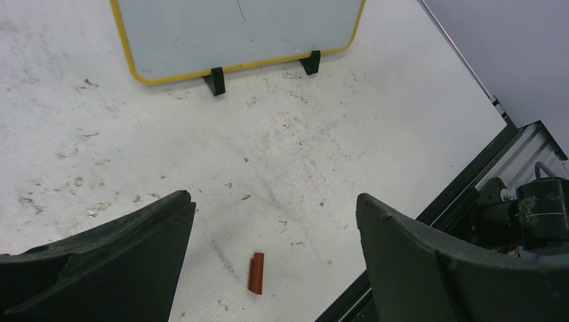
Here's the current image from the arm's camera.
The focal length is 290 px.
<question>How much reach is still needed along the approach axis to get level with the whiteboard at <186, 37> (centimetres)? Leave out the unit.</question>
<answer>20.5</answer>
<question>Give the horizontal offset in the image from the fingertips to the whiteboard at <186, 37>. Report lengths in centimetres. Leave out the unit. Use signs: + is right.</question>
<answer>-9.6</answer>
